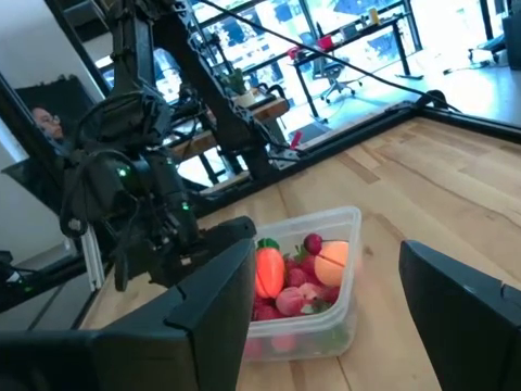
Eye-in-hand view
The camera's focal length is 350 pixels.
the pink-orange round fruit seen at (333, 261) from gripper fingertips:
0.270 meters.
